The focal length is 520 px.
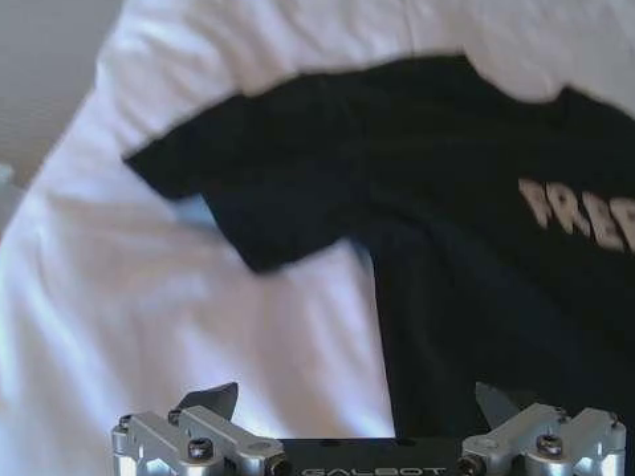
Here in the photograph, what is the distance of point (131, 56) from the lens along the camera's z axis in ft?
1.57

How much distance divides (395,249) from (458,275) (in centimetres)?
4.7

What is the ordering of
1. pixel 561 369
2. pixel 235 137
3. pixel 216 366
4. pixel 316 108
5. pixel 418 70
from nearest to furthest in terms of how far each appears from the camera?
1. pixel 216 366
2. pixel 561 369
3. pixel 235 137
4. pixel 316 108
5. pixel 418 70

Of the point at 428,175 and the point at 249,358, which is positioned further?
the point at 428,175

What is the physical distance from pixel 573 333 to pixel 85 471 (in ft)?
1.02

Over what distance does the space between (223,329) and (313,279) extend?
77 millimetres

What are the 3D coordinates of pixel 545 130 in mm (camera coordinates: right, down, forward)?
(240, -113, 551)

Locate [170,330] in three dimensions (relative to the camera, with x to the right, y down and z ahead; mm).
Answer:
(-85, 54, 302)

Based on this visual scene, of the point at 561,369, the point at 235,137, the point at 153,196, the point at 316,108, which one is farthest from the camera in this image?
the point at 316,108

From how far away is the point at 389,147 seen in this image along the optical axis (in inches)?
17.43

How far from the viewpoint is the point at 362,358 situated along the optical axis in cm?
32.5

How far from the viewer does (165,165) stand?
15.14 inches

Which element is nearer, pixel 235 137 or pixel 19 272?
pixel 19 272

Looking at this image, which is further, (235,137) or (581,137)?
(581,137)

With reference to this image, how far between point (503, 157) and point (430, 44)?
18.6cm

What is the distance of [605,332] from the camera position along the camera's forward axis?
368mm

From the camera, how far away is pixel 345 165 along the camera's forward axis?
414 millimetres

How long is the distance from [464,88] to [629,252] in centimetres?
22.9

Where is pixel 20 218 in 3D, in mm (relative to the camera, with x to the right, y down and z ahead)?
(-194, -13, 346)

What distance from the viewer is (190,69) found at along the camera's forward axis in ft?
1.51

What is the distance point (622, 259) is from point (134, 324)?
0.39m

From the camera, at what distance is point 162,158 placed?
38.7cm

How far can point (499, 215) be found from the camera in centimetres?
41.8
